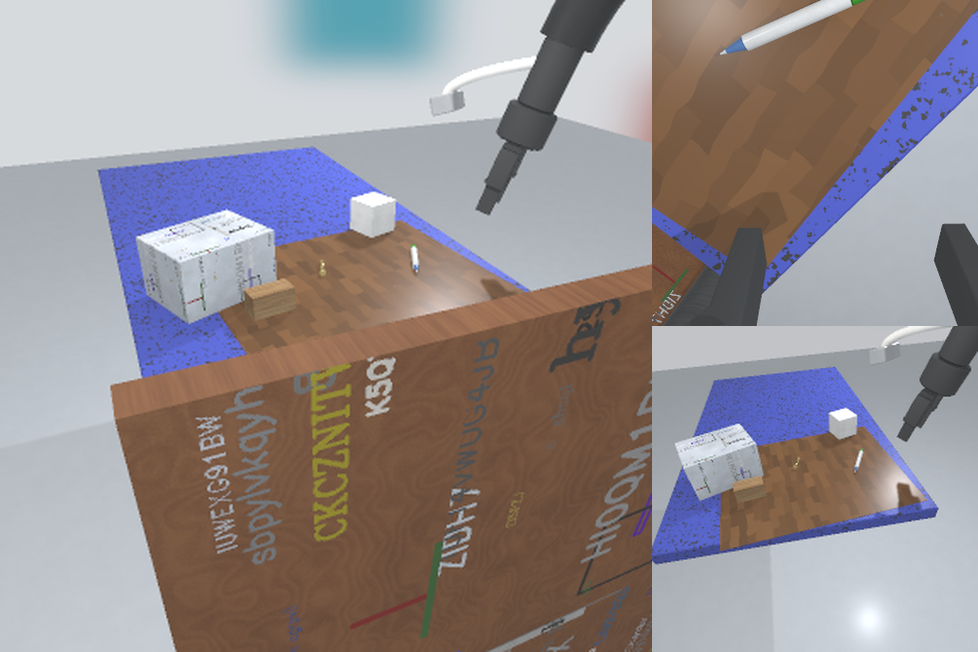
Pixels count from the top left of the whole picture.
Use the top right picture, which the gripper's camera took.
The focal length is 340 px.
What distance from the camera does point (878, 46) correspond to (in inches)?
7.60

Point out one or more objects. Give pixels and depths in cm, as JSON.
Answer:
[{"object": "pen", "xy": [800, 18], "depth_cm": 18.5}]

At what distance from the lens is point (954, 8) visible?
0.18m

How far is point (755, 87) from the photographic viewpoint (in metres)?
0.21

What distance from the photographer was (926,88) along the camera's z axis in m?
0.20

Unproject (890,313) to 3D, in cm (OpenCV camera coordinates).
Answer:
(30.8, 60.3, 135.5)

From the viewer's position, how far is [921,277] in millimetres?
1292

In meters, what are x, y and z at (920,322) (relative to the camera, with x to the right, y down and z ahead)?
(0.426, 0.643, 1.353)

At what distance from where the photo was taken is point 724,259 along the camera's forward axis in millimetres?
249

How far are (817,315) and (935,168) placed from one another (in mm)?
773

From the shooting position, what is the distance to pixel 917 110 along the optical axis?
201 millimetres

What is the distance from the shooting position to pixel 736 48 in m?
0.20
